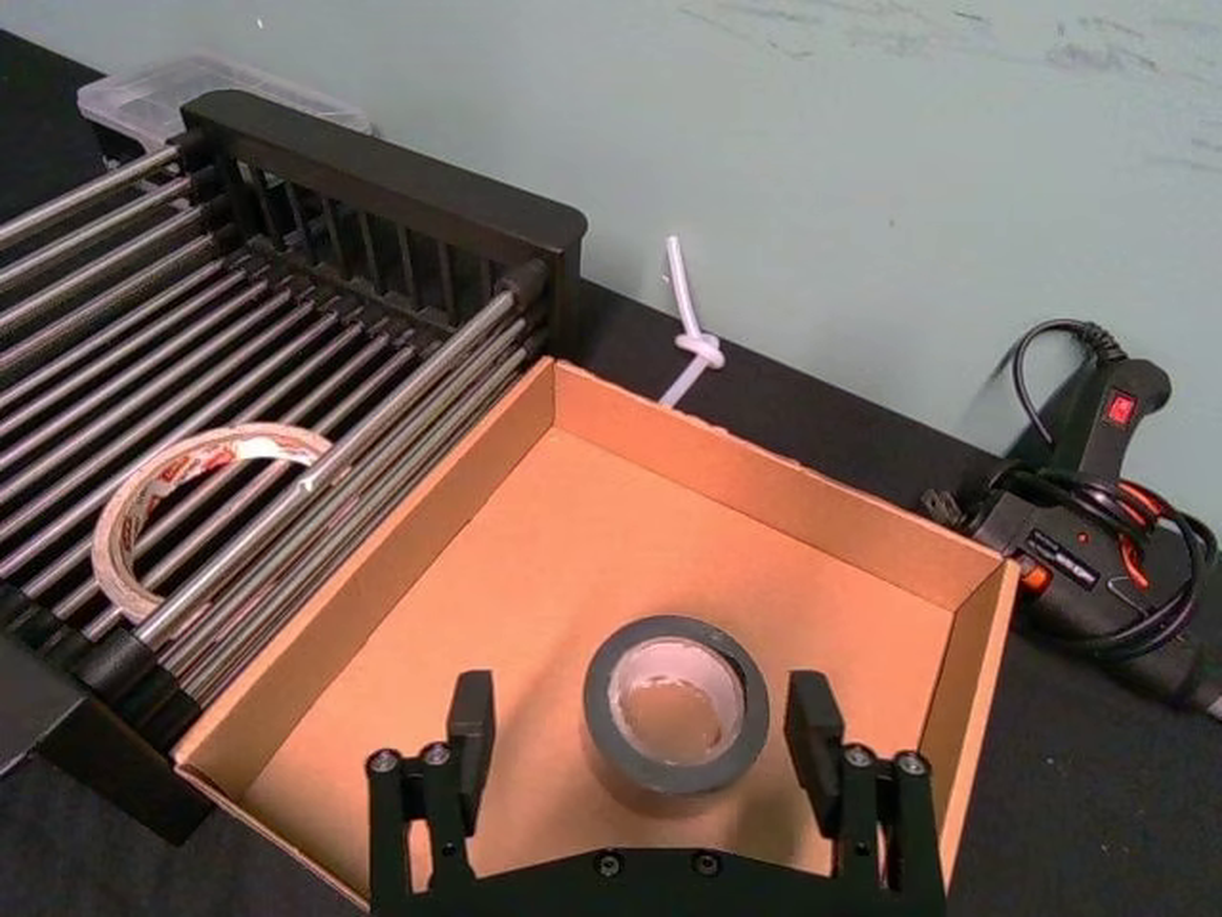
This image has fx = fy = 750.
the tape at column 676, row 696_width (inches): 2.3
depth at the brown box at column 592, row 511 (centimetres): 31.7
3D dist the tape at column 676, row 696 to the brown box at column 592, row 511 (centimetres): 8.7
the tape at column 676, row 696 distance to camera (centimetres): 26.5
